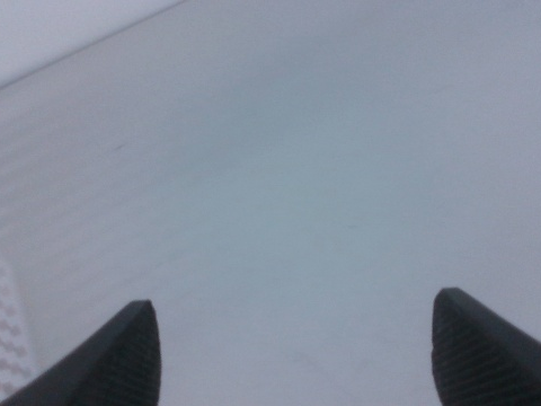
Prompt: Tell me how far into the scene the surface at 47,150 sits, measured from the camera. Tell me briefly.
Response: Around 0.457 meters.

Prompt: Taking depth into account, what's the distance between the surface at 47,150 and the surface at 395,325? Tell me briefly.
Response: Around 0.329 meters, point to point.

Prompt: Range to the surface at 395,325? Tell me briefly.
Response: That's 0.348 meters.

